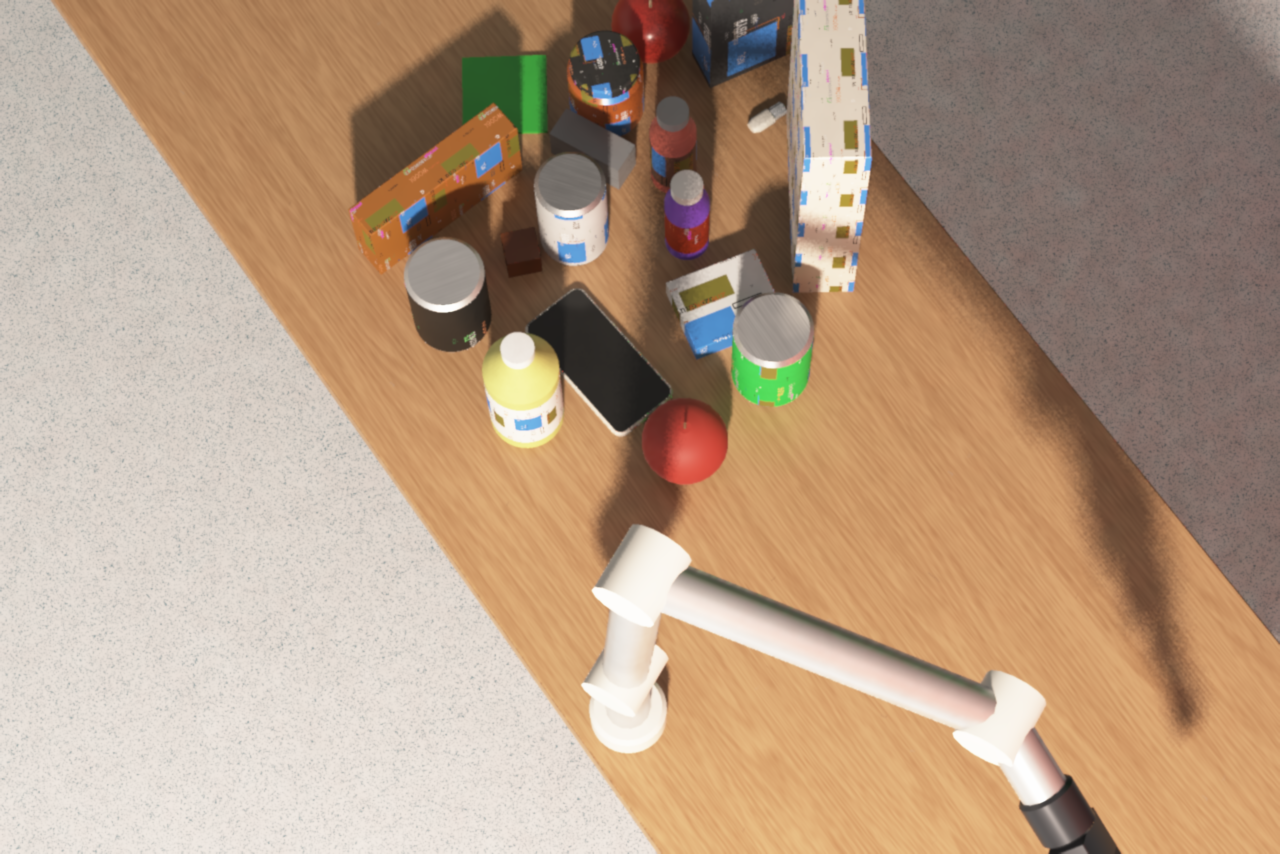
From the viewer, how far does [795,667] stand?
261.9cm

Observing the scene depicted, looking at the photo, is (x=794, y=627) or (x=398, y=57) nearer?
(x=794, y=627)

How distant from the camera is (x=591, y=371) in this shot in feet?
8.90

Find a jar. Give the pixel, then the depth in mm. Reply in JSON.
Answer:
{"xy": [606, 81], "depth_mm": 2714}

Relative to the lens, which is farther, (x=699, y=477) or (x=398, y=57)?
(x=398, y=57)

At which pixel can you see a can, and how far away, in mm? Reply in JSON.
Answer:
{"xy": [572, 208], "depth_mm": 2644}

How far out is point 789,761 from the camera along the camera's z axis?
2589mm

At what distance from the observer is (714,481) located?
2681 mm

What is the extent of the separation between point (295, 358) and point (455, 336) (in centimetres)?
78.2

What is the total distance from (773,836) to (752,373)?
1.374 feet

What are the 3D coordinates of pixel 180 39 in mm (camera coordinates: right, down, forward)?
(-454, -382, 2847)

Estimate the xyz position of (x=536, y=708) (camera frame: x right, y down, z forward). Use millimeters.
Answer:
(-118, 320, 3282)

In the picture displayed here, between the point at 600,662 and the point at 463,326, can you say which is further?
the point at 463,326

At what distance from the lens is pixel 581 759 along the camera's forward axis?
3.26 m

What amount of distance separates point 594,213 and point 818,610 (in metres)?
0.42

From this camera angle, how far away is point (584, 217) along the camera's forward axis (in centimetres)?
265.4

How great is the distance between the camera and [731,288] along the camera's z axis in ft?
8.92

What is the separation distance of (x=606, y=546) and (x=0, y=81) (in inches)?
51.06

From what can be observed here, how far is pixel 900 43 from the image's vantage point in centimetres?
356.3
